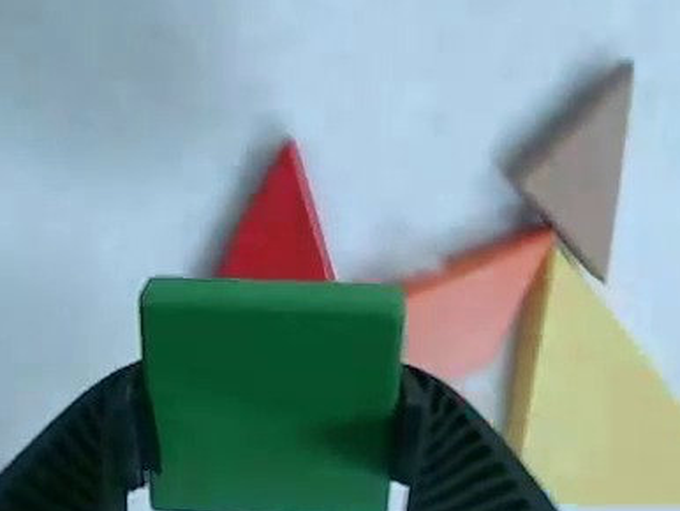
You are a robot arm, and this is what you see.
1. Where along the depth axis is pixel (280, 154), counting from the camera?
about 0.175 m
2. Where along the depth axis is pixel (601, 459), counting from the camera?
about 0.202 m
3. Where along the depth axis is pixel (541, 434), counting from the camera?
about 0.196 m
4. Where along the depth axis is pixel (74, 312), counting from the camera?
about 0.181 m
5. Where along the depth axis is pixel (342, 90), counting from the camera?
about 0.173 m
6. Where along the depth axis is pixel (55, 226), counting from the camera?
about 0.174 m
